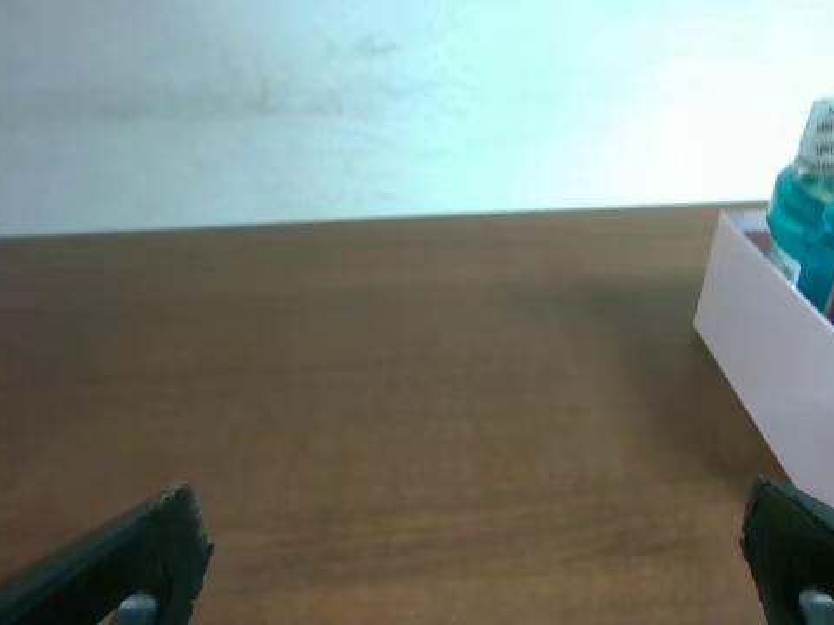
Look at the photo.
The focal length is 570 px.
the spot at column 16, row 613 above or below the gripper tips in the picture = below
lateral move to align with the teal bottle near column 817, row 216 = 17.6 centimetres to the right
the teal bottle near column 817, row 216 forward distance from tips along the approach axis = 21.6 centimetres
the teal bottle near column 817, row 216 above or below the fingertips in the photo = above
